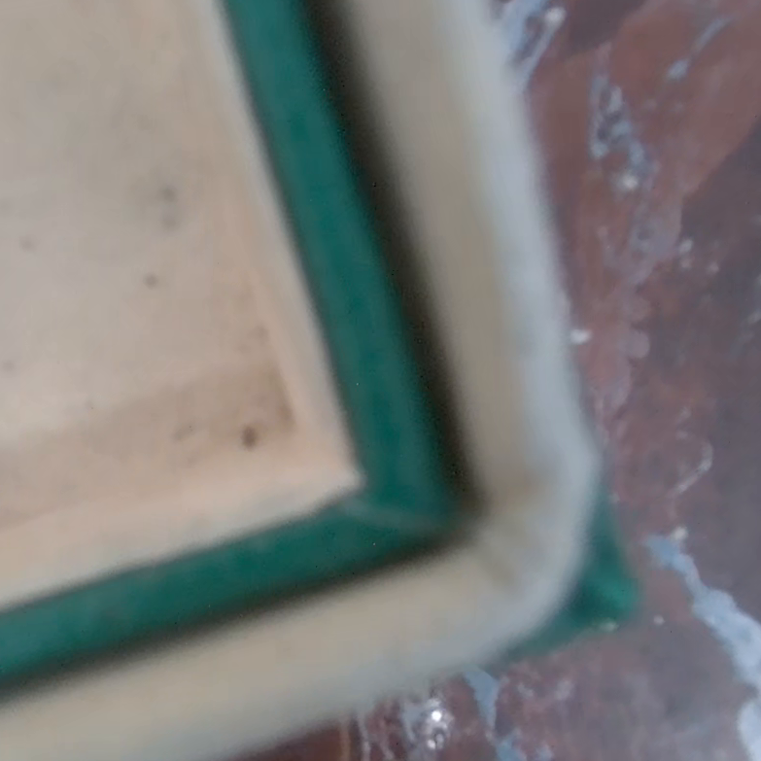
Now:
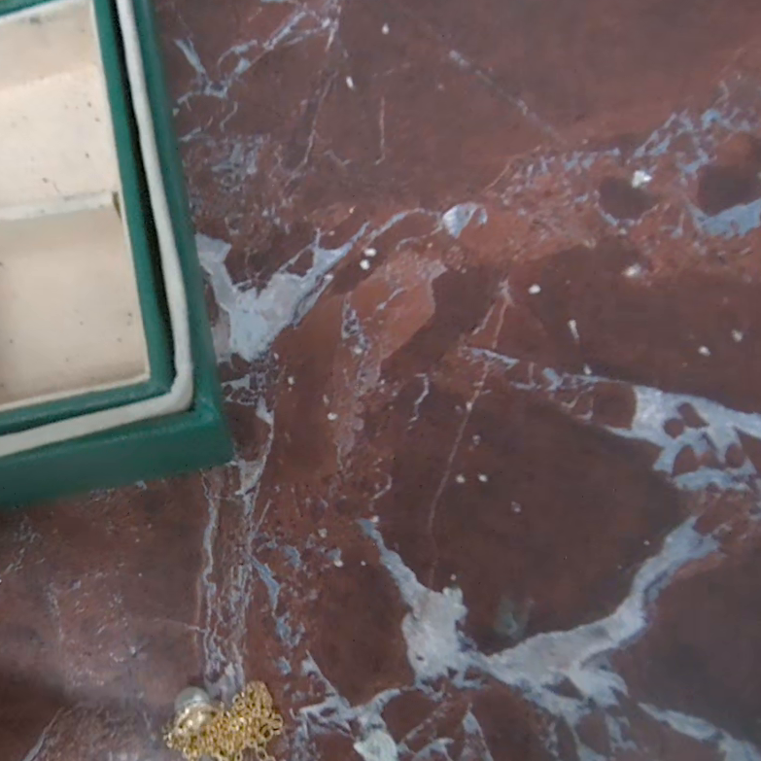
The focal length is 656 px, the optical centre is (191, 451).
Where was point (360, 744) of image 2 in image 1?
out of view
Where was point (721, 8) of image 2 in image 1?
out of view
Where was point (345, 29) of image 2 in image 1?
out of view
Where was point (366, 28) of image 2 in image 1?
out of view
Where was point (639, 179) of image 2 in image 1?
out of view
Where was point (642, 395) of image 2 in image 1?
out of view
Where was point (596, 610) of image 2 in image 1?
out of view
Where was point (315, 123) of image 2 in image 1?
out of view
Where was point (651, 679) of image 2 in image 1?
out of view
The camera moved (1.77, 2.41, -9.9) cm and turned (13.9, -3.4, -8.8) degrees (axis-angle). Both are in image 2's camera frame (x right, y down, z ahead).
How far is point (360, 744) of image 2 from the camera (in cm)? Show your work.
Same point in image 1: out of view, so can't triangulate
Depth by eye ~ 17.1 cm
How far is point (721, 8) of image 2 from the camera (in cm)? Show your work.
Same point in image 1: out of view, so can't triangulate
Depth by eye ~ 18.5 cm
